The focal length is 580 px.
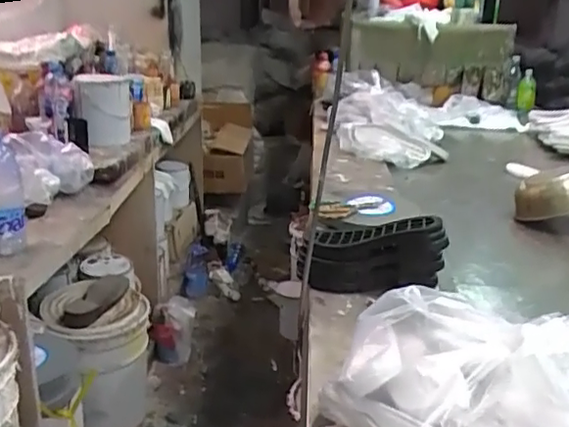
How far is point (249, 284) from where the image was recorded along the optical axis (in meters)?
2.542

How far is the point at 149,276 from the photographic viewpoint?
1.884 metres

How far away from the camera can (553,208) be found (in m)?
1.384

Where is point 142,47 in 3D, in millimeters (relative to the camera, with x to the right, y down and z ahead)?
(-501, -587, 2083)

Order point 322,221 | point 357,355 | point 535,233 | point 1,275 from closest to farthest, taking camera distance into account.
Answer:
point 357,355 → point 1,275 → point 322,221 → point 535,233

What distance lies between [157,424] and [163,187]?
1.000m

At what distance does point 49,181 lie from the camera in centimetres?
136.2

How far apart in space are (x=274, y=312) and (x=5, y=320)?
131.8cm

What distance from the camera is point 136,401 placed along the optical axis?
1.524m

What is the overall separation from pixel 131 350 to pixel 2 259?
480 mm

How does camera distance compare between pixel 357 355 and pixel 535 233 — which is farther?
pixel 535 233

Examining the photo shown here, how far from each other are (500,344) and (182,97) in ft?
5.166

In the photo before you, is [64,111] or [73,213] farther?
[64,111]

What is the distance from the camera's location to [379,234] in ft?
3.074

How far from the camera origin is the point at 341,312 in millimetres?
911

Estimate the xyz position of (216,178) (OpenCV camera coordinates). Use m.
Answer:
(-0.331, -0.171, 2.881)

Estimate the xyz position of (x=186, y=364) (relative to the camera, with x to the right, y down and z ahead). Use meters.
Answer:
(-0.321, 0.497, 1.930)

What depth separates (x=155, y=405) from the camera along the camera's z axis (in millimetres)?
1740

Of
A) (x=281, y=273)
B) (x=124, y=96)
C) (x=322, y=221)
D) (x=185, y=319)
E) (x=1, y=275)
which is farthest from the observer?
(x=281, y=273)

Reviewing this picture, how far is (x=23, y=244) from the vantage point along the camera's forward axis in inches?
45.48

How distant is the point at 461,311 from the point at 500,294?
1.733 ft

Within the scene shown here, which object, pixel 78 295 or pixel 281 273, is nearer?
pixel 78 295

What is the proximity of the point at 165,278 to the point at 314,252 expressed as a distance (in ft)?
4.479
